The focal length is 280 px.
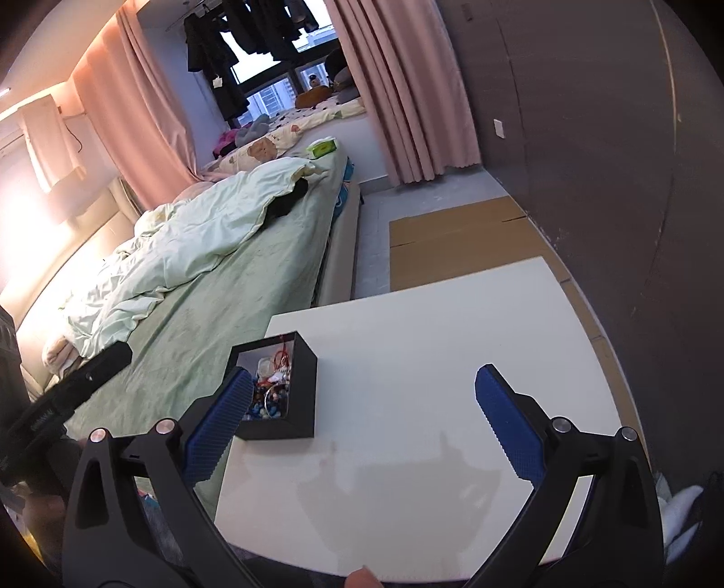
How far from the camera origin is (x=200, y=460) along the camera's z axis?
0.199 ft

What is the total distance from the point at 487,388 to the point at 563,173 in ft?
3.065

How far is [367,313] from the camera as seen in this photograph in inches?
15.70

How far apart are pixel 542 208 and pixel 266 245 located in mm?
1036

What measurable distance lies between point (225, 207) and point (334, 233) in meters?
0.580

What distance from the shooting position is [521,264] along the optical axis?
1.156ft

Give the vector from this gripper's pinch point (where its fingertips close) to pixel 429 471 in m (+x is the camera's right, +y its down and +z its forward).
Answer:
(0.061, 0.134, 0.085)

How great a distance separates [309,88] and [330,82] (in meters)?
0.276

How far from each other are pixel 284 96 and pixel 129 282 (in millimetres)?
2324

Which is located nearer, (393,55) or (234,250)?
(234,250)

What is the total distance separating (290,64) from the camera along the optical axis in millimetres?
1911

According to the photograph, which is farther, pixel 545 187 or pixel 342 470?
pixel 545 187

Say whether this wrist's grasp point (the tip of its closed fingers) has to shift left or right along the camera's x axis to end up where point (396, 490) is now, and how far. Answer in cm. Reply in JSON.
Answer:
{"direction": "right", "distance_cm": 3.0}

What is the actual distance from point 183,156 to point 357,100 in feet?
4.076

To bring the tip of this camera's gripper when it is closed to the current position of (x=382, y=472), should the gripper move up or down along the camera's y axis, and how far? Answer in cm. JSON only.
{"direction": "down", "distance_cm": 14.2}

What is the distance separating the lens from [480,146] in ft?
4.884

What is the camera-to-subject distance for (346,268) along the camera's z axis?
1.010 m

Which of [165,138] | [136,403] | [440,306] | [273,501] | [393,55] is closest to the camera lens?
[273,501]

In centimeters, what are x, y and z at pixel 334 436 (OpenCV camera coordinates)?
(-3.1, 16.1, 27.4)

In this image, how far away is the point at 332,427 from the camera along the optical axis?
28.3cm

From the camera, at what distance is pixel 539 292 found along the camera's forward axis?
0.307 m

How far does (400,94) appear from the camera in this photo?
124.8cm

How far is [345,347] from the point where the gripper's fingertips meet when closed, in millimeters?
241

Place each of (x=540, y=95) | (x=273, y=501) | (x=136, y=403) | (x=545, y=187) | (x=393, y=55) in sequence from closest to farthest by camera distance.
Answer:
(x=273, y=501), (x=136, y=403), (x=540, y=95), (x=545, y=187), (x=393, y=55)

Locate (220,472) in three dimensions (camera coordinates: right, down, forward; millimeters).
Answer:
(-189, 242, 274)

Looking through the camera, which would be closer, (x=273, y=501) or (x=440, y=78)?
(x=273, y=501)

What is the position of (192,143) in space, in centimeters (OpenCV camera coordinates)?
(-121.9, -104.8, 152.3)
